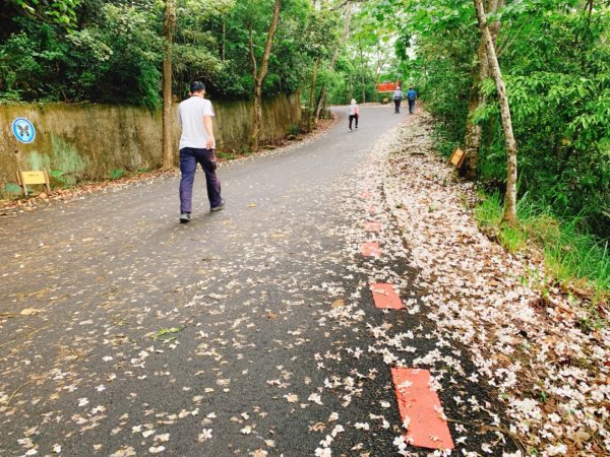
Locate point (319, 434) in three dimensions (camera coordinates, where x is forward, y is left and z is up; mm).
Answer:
(2219, -90, -1256)

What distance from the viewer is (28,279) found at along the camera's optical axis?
423 centimetres

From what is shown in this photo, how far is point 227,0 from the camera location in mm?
10859

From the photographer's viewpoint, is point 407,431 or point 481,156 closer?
point 407,431

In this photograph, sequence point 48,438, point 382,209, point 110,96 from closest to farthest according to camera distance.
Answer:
point 48,438 → point 382,209 → point 110,96

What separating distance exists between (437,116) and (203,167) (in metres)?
12.4

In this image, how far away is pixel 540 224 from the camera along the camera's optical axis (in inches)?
230

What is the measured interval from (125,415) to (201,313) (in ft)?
4.03

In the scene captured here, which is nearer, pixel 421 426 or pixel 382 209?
pixel 421 426

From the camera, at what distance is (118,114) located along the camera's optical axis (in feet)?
35.7

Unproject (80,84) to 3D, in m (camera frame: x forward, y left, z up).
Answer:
(9.84, 6.06, 3.89)

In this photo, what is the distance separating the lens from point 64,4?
20.0 ft

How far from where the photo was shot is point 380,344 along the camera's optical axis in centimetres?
304

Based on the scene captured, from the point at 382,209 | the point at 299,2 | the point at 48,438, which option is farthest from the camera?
the point at 299,2

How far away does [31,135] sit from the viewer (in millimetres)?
8617

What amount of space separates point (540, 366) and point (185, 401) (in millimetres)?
2718

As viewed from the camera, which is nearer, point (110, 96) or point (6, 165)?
point (6, 165)

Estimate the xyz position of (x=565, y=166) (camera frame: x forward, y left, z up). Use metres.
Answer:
(6.94, -4.97, 1.19)

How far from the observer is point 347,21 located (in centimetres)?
2658

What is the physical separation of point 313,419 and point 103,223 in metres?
5.40

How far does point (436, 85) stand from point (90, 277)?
11890 mm

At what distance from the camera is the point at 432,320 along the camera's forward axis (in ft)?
11.3

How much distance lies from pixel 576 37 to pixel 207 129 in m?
6.49
